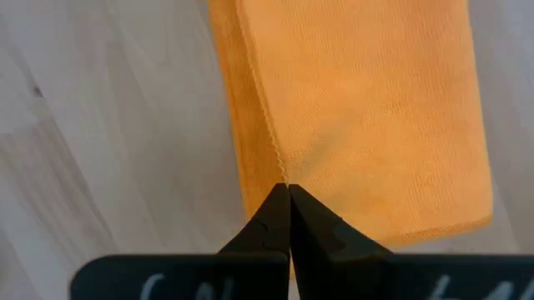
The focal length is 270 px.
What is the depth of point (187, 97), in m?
0.152
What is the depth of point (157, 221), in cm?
15.3
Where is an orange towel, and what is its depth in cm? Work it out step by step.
Location: (349, 72)
Edge pixels: (234, 132), (478, 99)
Size in pixels = sqrt((478 - 234)^2 + (132 - 99)^2) = 246 px
Real size ≈ 15.0 cm
Distance = focal length * real size / size in pixels = 270 * 15.0 / 246 = 16.5 cm
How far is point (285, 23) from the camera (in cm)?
14.9
